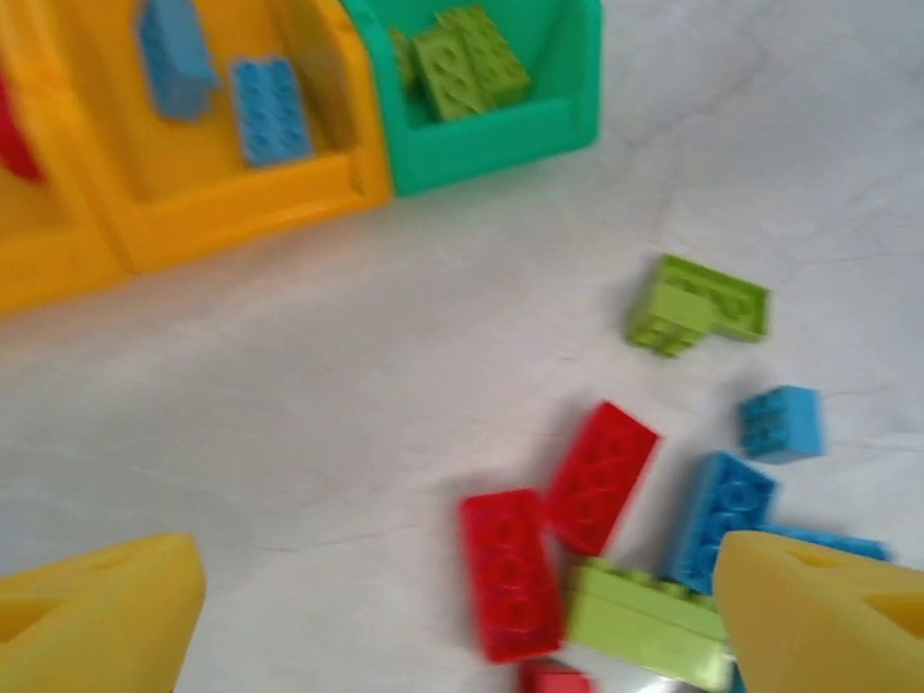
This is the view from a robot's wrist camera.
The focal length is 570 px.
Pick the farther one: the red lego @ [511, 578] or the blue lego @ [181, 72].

blue lego

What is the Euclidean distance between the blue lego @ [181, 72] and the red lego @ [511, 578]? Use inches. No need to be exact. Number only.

11

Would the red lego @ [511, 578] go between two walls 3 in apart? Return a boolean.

true

